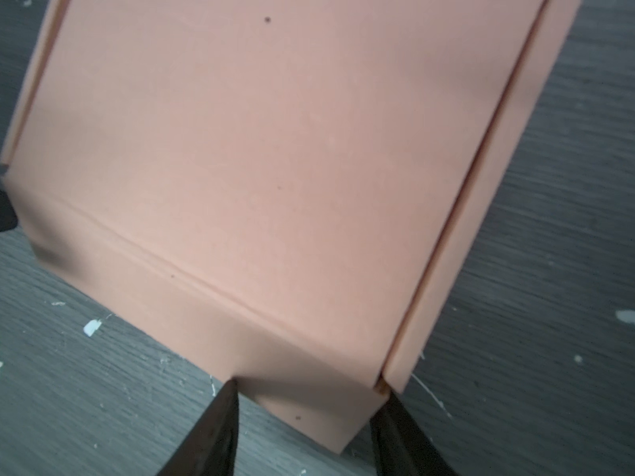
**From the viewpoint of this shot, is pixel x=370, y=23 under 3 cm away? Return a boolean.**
False

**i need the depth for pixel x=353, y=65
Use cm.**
Around 7.2 cm

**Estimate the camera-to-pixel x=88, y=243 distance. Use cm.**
Around 8.8 cm

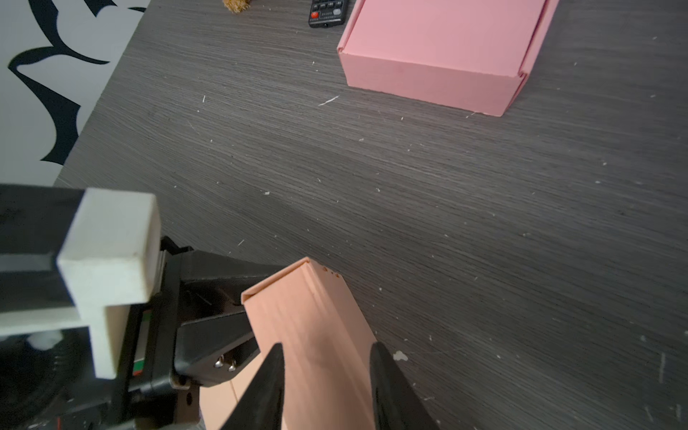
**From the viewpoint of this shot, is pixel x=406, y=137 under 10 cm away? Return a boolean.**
False

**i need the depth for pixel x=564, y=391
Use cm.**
Around 15.7 cm

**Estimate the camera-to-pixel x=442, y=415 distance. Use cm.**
Around 17.4 cm

